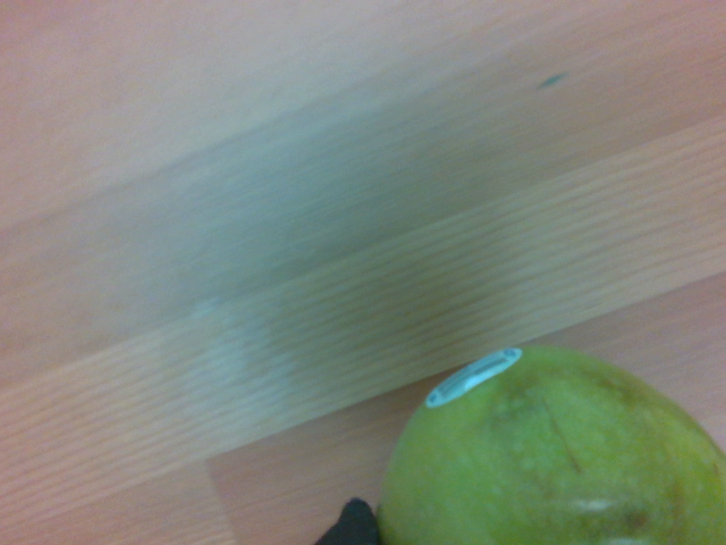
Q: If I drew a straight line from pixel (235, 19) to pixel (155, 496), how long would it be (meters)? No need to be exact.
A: 0.13
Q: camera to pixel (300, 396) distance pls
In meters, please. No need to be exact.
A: 0.19
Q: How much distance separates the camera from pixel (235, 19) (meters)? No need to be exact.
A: 0.17
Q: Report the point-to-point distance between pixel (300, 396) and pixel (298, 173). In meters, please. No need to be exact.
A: 0.06
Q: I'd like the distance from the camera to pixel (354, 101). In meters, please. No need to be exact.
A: 0.18
